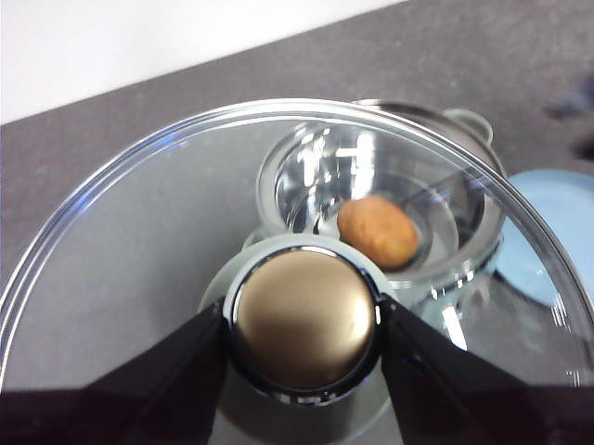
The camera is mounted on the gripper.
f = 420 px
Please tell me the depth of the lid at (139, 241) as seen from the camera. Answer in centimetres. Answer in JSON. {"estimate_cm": 53.0}
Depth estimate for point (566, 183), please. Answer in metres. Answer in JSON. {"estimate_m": 0.543}
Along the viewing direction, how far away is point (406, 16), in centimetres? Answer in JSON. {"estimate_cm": 83.7}
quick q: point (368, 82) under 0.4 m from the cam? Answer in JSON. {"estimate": false}
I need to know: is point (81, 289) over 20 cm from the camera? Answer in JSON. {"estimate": true}
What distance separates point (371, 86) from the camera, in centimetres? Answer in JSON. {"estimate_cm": 71.7}
